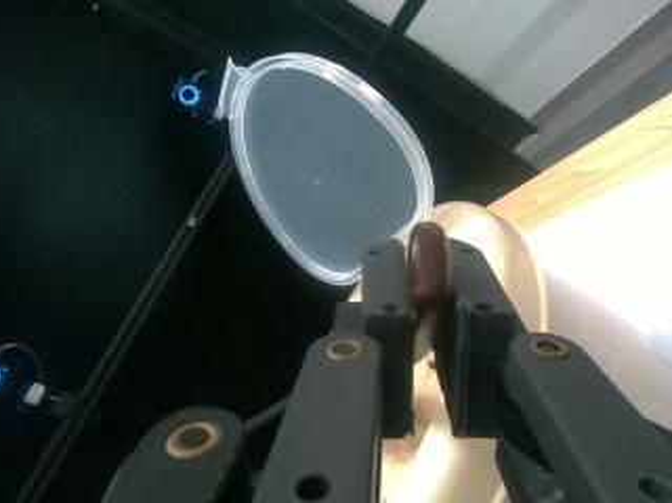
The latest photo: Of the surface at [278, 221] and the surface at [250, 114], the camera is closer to the surface at [250, 114].
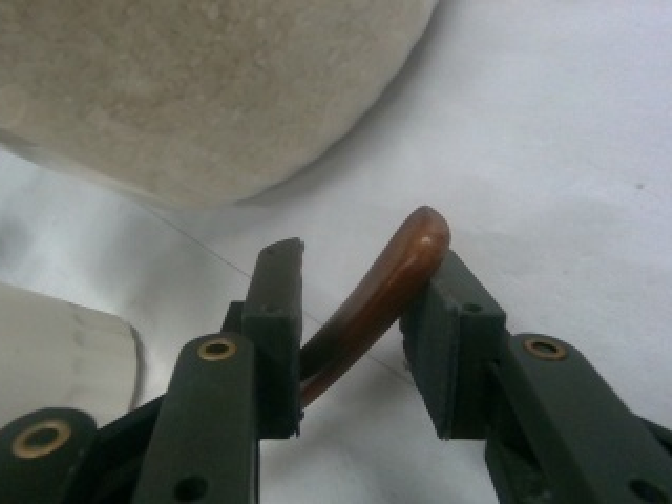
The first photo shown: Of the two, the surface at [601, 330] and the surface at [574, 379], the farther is the surface at [601, 330].
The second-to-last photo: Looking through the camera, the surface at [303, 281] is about 135.9 centimeters away.
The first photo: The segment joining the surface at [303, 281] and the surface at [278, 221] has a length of 103.6 centimeters.
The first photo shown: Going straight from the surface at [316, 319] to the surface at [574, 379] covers 129.5 centimeters.
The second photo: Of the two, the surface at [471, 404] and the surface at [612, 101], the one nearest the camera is the surface at [471, 404].
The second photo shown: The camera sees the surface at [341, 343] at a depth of 8.6 centimeters.
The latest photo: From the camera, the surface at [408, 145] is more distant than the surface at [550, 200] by 3.0 centimeters.
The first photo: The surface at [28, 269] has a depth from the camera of 111.6 centimeters.
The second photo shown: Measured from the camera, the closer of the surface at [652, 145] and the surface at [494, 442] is the surface at [494, 442].
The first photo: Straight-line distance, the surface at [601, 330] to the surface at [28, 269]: 123.7 centimeters.
